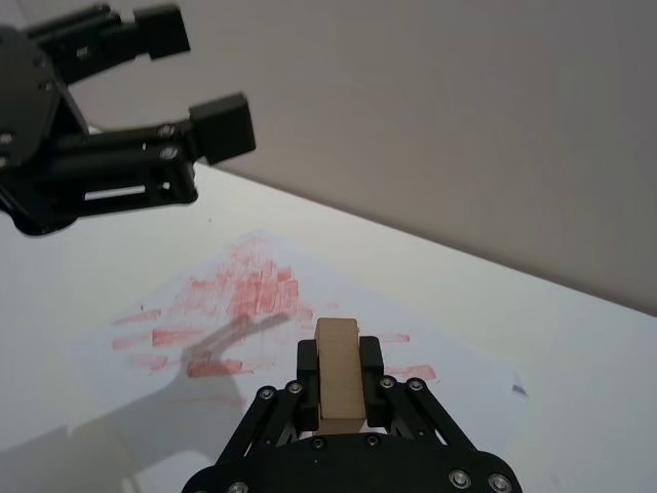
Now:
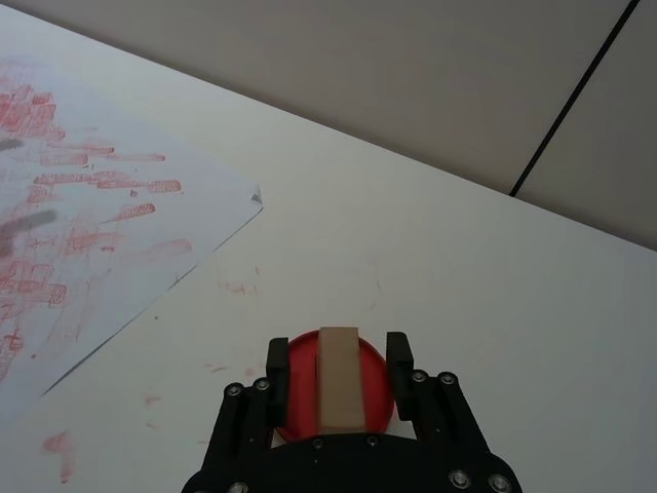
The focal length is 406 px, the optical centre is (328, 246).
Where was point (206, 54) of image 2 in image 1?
[413, 214]
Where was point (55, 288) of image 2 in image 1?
out of view
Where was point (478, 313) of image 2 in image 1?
out of view
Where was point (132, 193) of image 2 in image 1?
hidden
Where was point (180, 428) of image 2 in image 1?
out of view
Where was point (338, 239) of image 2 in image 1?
[633, 449]
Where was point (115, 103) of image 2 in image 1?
[347, 275]
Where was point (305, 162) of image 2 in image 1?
[554, 339]
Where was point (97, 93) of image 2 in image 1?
[329, 266]
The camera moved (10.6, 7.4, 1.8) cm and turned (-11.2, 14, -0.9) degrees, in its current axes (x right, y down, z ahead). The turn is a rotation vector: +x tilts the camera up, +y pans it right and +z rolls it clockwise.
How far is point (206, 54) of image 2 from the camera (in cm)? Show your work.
Same point in image 1: (413, 214)
Lens distortion: small
Without the rotation = (413, 214) rotated by (11.2, -14, 0.9) degrees = (315, 134)
Shift in x = 315 - 206 = 109 px
Pixels from centre = 315 - 328 = -13 px
Depth = (focal length * move right - pixels from centre * move ahead) / shift = (406 * 10.6 - (-13) * 1.8) / 109 = (4303.6 - (-23.4)) / 109 = 4327 / 109 = 39.7 cm
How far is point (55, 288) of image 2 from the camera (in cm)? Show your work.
Same point in image 1: out of view, so can't triangulate
Depth by eye ~ 22.8 cm
